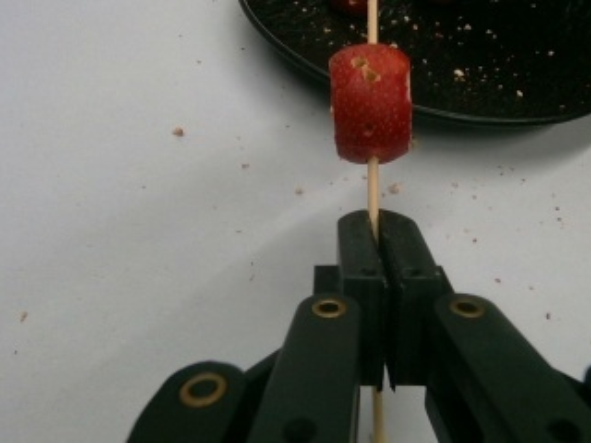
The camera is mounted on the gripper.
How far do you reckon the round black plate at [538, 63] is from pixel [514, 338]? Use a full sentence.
As the crow flies, the round black plate at [538, 63] to pixel [514, 338] is 7.2 inches.
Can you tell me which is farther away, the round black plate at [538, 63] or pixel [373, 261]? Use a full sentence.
Checking the round black plate at [538, 63] against pixel [373, 261], the farther from the camera turns out to be the round black plate at [538, 63].
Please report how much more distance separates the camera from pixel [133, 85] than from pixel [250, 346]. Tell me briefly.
Depth-wise, pixel [133, 85] exceeds pixel [250, 346] by 2.5 inches.
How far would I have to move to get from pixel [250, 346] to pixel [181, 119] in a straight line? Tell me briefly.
Between pixel [250, 346] and pixel [181, 119], the distance is 4.0 inches.
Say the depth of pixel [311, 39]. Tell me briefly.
Measured from the camera, pixel [311, 39] is 7.1 inches away.
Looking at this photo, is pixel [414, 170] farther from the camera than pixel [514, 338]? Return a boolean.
true
